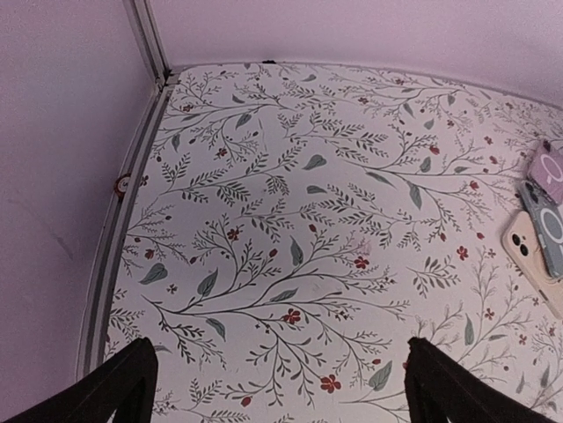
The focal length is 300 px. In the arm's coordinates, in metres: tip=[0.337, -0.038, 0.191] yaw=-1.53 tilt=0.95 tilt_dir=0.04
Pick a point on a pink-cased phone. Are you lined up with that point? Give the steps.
Pink-cased phone: at (521, 242)
Where the gripper would land if lowered vertically: (279, 358)
Offset right in the picture ~ 0.303 m
Offset up in the picture ~ 0.102 m
Picture right, in the arm's axes = (cos(yaw), sin(yaw)) = (cos(-1.53), sin(-1.53)) = (0.041, -0.999)
Picture up, in the arm's axes = (-sin(yaw), cos(yaw)) = (0.999, 0.041)
Move = offset right * picture right + offset up * picture up = 0.303 * (0.041, -0.999) + 0.102 * (0.999, 0.041) = (0.114, -0.299) m
New position = tip + move = (0.337, -0.038) + (0.114, -0.299) = (0.451, -0.337) m
Distance to move = sqrt(0.114**2 + (-0.299)**2) = 0.320 m
Lined up (within 0.02 m)? 0.320 >= 0.02, so no
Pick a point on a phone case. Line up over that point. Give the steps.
Phone case: at (538, 204)
Where the gripper would land if lowered vertically: (279, 358)
Offset right in the picture ~ 0.366 m
Offset up in the picture ~ 0.154 m
Picture right, in the arm's axes = (cos(yaw), sin(yaw)) = (cos(-1.53), sin(-1.53)) = (0.041, -0.999)
Picture up, in the arm's axes = (-sin(yaw), cos(yaw)) = (0.999, 0.041)
Move = offset right * picture right + offset up * picture up = 0.366 * (0.041, -0.999) + 0.154 * (0.999, 0.041) = (0.169, -0.359) m
New position = tip + move = (0.337, -0.038) + (0.169, -0.359) = (0.506, -0.397) m
Distance to move = sqrt(0.169**2 + (-0.359)**2) = 0.397 m
Already lined up (within 0.02 m)? 0.397 >= 0.02, so no
